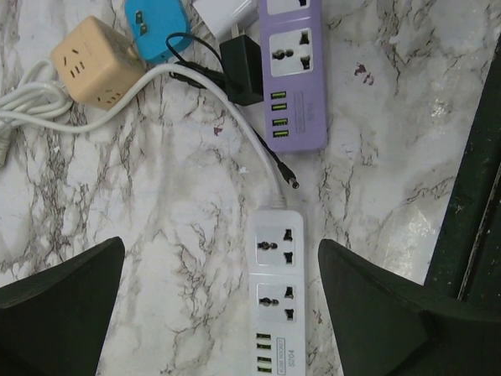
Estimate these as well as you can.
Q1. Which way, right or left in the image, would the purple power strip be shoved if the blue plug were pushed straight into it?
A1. Right

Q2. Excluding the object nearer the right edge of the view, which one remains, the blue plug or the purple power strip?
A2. The blue plug

